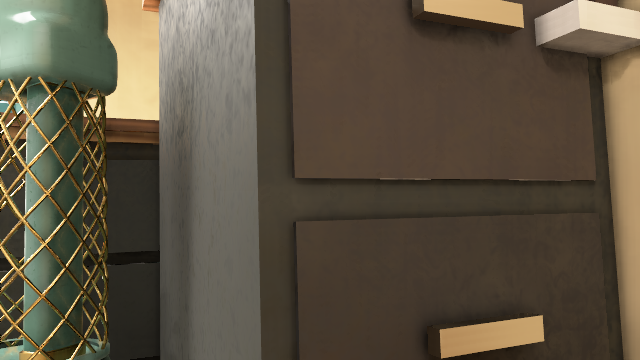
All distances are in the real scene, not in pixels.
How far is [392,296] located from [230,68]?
44.1 centimetres

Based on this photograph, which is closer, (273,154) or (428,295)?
(273,154)

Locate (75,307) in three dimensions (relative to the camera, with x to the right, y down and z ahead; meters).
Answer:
(-0.567, 0.296, 1.180)

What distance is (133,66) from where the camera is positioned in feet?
17.490

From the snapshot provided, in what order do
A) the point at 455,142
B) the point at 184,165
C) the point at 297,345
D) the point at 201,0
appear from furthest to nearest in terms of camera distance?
the point at 184,165
the point at 201,0
the point at 455,142
the point at 297,345

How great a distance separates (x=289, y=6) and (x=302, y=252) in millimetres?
347

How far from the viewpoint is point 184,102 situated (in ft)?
4.075

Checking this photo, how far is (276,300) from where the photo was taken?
0.684 metres

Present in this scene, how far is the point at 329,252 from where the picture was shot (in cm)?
71.1

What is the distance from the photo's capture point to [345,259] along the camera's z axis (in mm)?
720

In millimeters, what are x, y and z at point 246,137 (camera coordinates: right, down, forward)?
(-107, -62, 739)

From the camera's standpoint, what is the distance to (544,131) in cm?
90.0

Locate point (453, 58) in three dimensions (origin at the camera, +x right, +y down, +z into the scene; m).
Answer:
(0.218, -0.198, 0.831)

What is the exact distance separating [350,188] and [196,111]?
0.497 metres

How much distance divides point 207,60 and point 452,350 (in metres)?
0.683

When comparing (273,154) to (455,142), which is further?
(455,142)

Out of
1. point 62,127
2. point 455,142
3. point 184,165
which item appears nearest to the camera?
point 455,142

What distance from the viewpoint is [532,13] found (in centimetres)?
91.4

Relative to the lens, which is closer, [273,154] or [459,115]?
[273,154]

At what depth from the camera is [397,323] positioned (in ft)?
2.445

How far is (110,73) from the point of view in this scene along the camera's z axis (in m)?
1.250

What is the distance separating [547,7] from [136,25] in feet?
17.074

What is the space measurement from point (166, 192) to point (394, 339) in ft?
3.274
